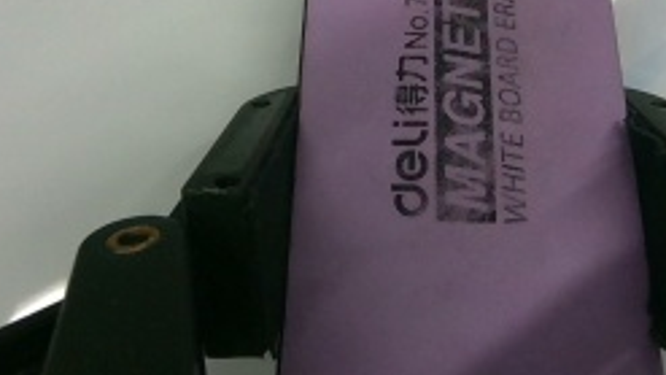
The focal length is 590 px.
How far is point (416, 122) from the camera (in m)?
0.083
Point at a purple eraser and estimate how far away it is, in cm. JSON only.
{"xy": [467, 322], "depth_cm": 7.4}
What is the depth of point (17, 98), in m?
0.128
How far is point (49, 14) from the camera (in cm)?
13.6
